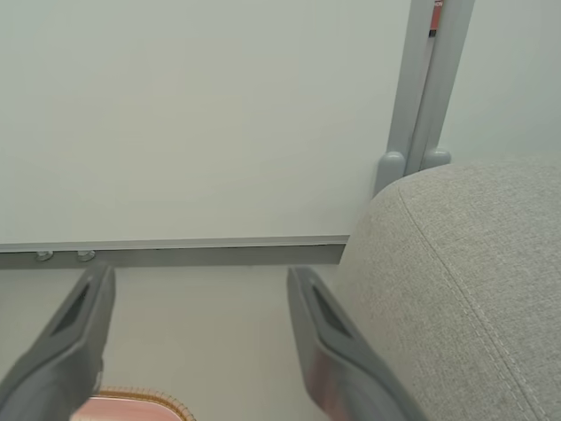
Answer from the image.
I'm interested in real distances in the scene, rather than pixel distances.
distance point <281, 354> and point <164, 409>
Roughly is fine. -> 27 cm
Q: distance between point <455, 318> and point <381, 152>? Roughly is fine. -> 46 cm
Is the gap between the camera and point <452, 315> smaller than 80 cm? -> Yes
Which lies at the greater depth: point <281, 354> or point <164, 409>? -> Point <281, 354>
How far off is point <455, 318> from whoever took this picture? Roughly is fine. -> 32 cm
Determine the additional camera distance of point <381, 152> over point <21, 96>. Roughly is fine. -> 12 cm
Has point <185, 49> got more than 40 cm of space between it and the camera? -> Yes
